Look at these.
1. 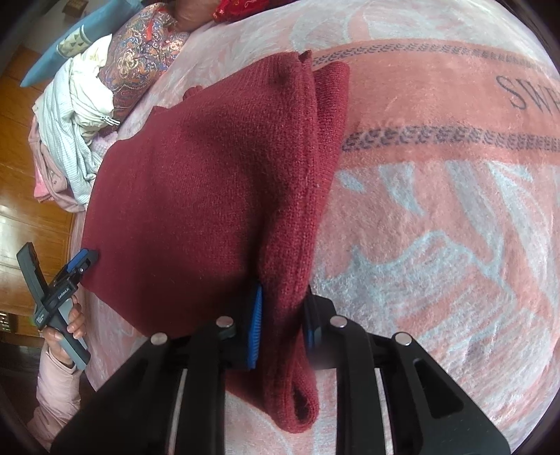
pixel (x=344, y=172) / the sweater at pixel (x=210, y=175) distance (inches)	3.6
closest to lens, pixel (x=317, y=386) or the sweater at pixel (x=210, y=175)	pixel (x=317, y=386)
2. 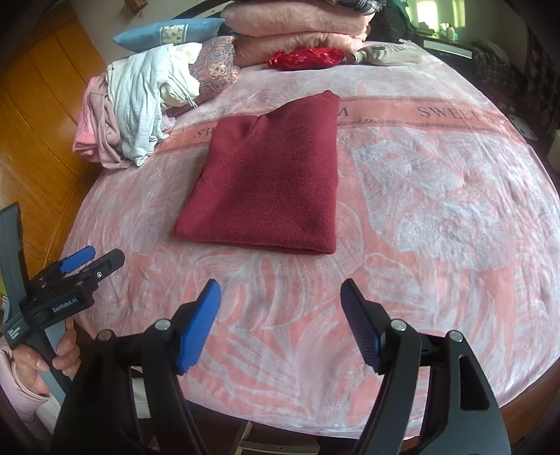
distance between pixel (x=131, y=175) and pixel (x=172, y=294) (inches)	20.0
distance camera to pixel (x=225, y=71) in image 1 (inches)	9.3
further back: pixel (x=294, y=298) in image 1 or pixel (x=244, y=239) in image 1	pixel (x=244, y=239) in image 1
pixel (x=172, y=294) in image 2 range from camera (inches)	12.0
